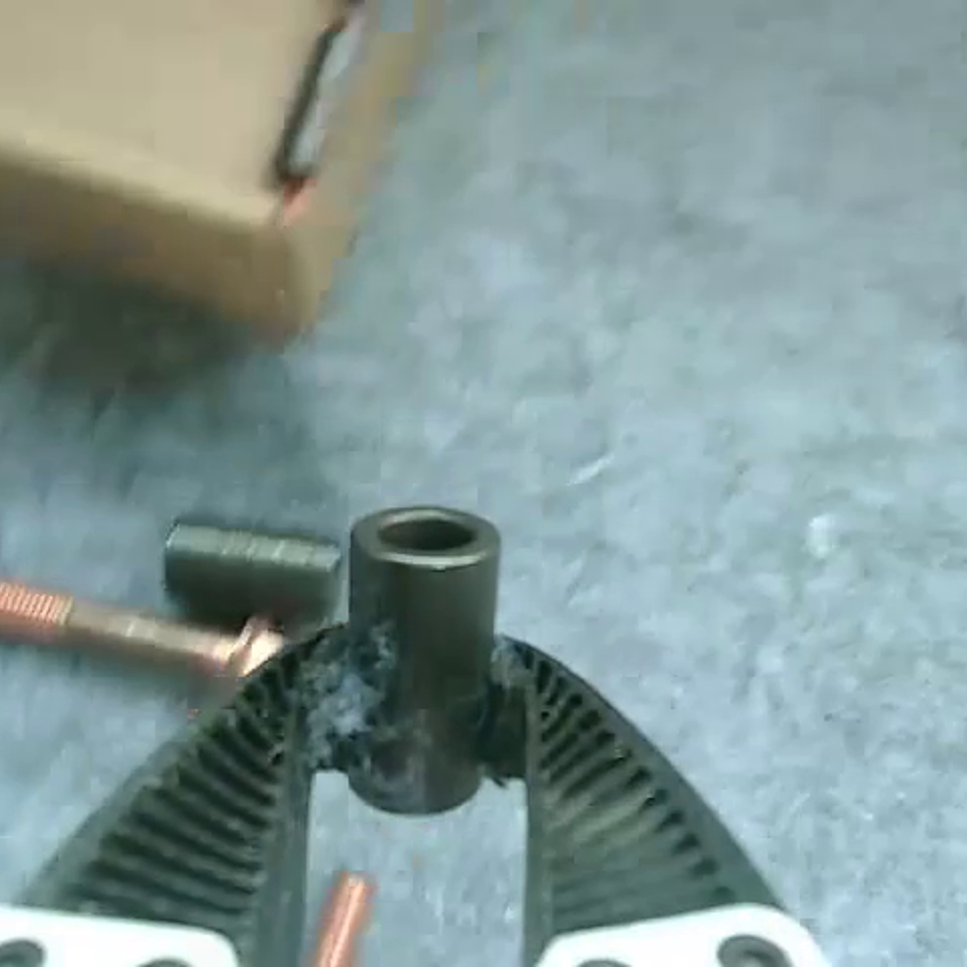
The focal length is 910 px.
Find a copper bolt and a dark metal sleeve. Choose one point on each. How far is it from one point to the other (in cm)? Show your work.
Copper bolt: at (345, 921), depth ≈ 17.7 cm
Dark metal sleeve: at (426, 563), depth ≈ 10.3 cm
Gap in the image plane ≈ 7.8 cm
Depth gap = 17.7 - 10.3 = 7.4 cm
Straight-line distance = √(gap in the image plane² + depth gap²) = √(7.8² + 7.4²) = 10.8 cm
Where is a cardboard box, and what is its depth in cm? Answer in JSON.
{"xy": [119, 115], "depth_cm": 21.1}
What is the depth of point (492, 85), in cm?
22.0
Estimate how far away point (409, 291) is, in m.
0.210
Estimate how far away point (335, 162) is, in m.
0.169
